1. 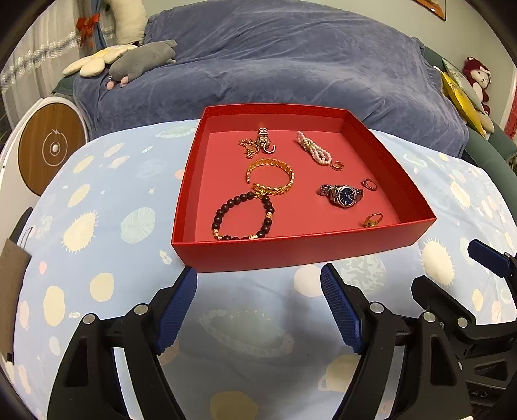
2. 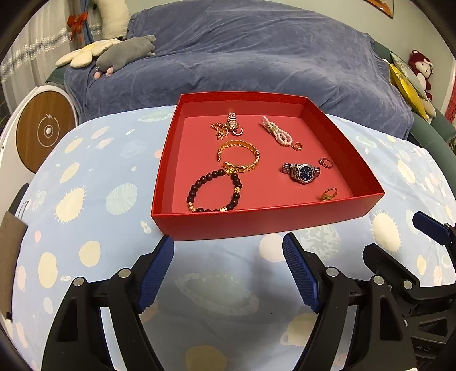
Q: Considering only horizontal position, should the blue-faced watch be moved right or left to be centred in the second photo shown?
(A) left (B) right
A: (A)
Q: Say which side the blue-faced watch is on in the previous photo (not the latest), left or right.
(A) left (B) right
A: (B)
